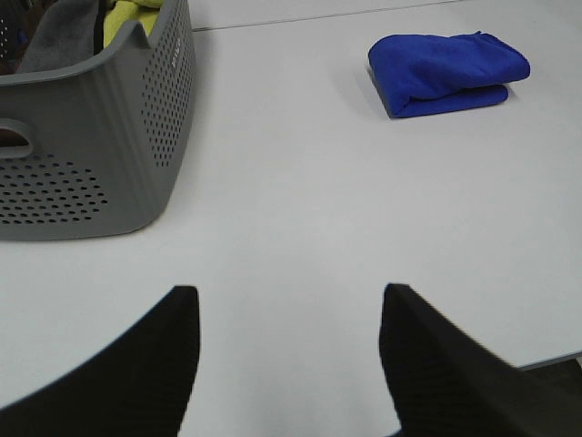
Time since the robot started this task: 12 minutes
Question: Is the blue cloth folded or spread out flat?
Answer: The blue cloth is folded.

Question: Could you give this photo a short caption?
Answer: Laundry on a white table

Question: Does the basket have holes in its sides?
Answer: Yes, its sides are covered in small holes.

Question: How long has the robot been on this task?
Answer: The robot has been on this task for 12 minutes.

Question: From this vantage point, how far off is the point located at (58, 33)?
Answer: 45.5cm.

